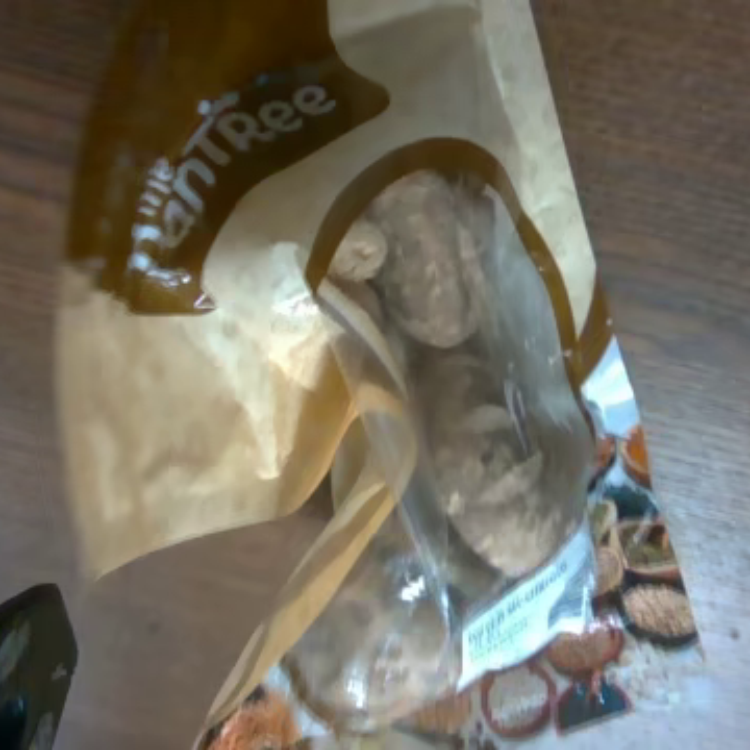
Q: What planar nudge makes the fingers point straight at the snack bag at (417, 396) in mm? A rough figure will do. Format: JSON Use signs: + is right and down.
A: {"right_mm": -2, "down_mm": -11}
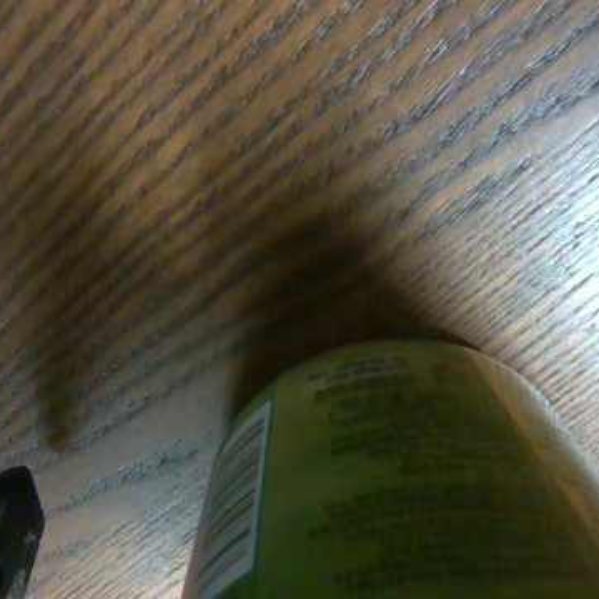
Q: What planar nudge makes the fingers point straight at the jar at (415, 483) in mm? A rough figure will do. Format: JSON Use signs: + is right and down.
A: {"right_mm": 10, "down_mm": -29}
